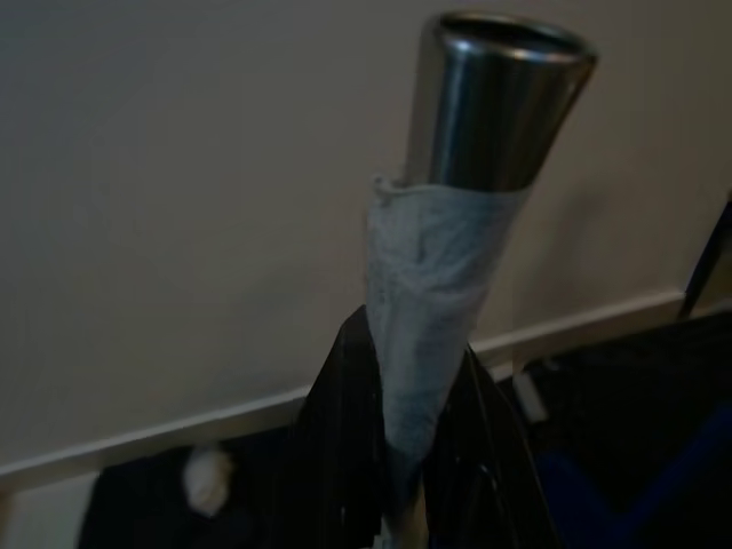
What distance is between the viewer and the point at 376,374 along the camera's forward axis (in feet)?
0.229

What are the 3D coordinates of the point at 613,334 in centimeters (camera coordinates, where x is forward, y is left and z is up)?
(79.7, -42.4, -9.7)

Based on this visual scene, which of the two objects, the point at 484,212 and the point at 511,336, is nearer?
the point at 484,212

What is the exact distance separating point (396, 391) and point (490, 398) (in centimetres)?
1.6

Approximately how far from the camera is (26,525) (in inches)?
30.14

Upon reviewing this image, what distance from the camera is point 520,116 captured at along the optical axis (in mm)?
57

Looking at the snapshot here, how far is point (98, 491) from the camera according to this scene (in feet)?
2.561

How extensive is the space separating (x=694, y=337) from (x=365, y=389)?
91.6cm

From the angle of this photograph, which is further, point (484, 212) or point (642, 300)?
point (642, 300)

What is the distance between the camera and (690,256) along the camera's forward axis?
71.9 cm

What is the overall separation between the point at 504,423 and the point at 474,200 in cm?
3.2

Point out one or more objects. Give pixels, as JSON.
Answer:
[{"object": "cloth-wrapped metal broom handle", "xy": [460, 181]}]

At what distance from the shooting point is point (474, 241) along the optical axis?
6.5 cm

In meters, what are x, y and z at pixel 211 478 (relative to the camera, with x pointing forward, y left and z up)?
(0.678, 0.233, -0.295)

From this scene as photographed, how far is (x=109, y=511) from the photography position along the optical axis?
753 millimetres

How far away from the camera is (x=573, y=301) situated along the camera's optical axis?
732 mm

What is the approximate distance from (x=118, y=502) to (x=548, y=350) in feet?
2.508
